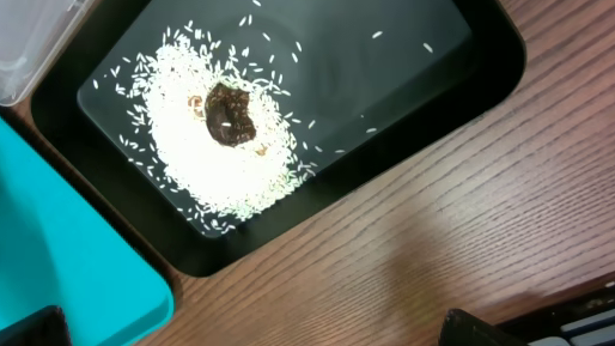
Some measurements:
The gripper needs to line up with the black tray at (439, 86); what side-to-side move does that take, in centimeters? Best guess: 11.6 cm right.
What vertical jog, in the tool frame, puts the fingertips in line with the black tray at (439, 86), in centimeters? The gripper should go 2.8 cm up.
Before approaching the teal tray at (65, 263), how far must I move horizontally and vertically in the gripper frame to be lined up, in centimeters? You'd move 19.7 cm left and 17.1 cm down.
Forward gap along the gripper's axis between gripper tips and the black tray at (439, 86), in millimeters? 173 mm.
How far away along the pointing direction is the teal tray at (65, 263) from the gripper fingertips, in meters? 0.261 m in the pointing direction.
